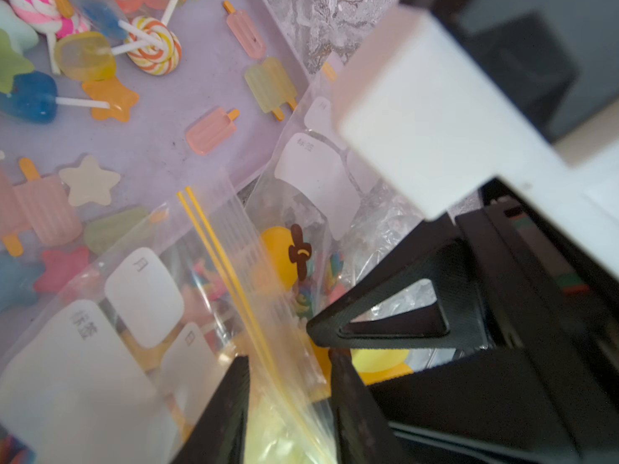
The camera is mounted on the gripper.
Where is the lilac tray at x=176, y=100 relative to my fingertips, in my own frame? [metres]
0.062 metres left, 0.068 metres up and 0.098 metres forward

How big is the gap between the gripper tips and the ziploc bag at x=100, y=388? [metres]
Approx. 0.056 metres

